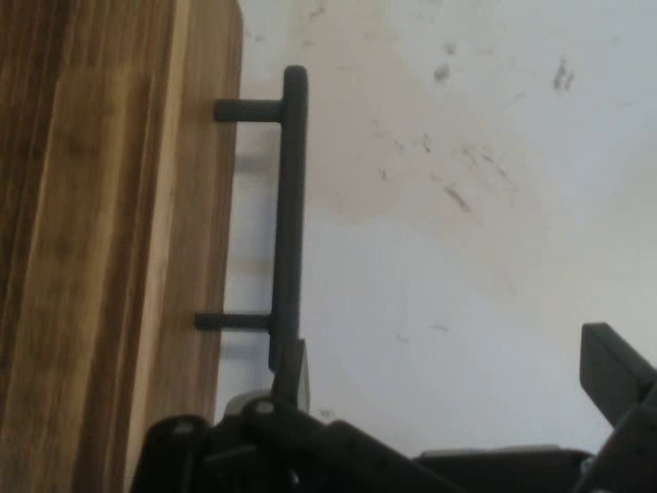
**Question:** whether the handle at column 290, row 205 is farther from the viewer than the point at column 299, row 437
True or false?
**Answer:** True.

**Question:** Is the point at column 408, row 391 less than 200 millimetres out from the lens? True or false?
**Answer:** False.

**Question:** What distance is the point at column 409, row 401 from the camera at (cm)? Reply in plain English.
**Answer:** Seen from the camera, the point at column 409, row 401 lies at a depth of 37.9 centimetres.

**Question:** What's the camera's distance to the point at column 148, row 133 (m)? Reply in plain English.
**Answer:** The point at column 148, row 133 has a depth from the camera of 0.297 metres.

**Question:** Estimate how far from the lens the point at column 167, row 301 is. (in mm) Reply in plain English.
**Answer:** The camera sees the point at column 167, row 301 at a depth of 294 millimetres.

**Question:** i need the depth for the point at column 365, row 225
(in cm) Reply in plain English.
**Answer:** The distance from the camera to the point at column 365, row 225 is 41.1 centimetres.

